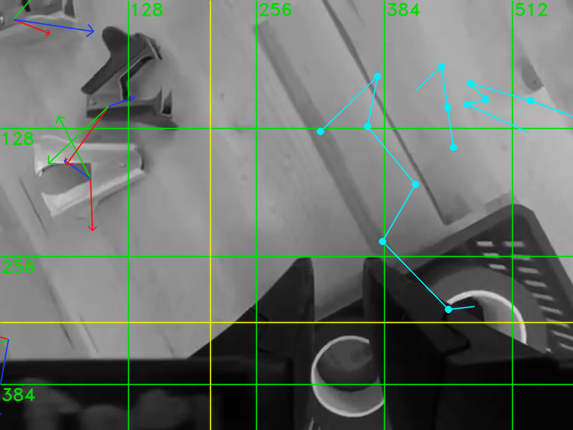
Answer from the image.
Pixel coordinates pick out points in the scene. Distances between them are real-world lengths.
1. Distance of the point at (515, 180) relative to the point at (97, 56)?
About 10.1 inches.
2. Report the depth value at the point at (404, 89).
About 8.6 inches.
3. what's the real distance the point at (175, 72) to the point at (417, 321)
About 8.4 inches.
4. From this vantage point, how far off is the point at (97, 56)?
About 9.3 inches.
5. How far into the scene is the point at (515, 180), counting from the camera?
About 8.5 inches.
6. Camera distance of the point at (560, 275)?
About 6.2 inches.
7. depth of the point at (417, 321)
About 2.7 inches.
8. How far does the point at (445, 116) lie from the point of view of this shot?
About 8.6 inches.
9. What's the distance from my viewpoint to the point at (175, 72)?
About 9.2 inches.
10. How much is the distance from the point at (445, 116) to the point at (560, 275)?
About 4.1 inches.
